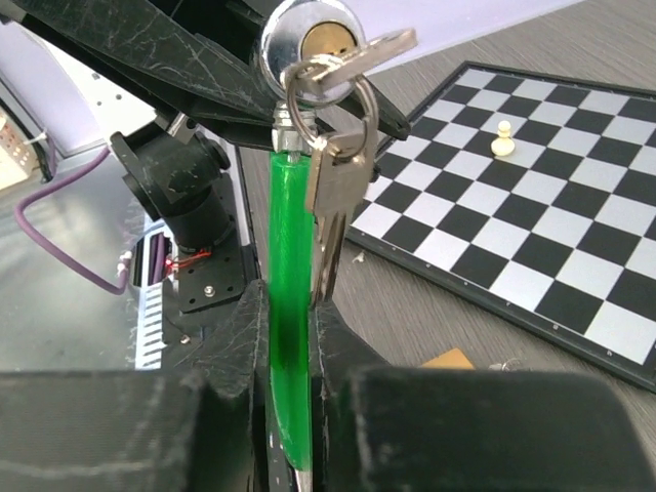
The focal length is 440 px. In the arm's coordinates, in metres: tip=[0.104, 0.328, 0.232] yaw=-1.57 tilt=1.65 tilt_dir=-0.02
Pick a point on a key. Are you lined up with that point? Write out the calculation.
Key: pixel (339, 174)
Where the gripper would land, going straight down: (373, 480)
Error right in the image ≈ 0.027 m, after correcting for the viewing angle (in raw pixels, the point is left of the landing spot)
Error up in the image ≈ -0.020 m, after correcting for the viewing angle (in raw pixels, the point is above the landing spot)
Image right, in the arm's axes = (cos(yaw), sin(yaw)) = (cos(-1.57), sin(-1.57)) = (0.001, -1.000)
Image up, in the arm's axes = (-sin(yaw), cos(yaw)) = (1.000, 0.001)
Move = error right × image right + error up × image up = 0.027 × (0.001, -1.000) + (-0.020) × (1.000, 0.001) = (-0.020, -0.027) m
Goal = tip + move = (0.104, 0.328) + (-0.020, -0.027) = (0.084, 0.301) m
Length of the move = √((-0.020)² + (-0.027)²) = 0.034 m
Lined up (within 0.02 m)? 0.034 ≥ 0.02, so no
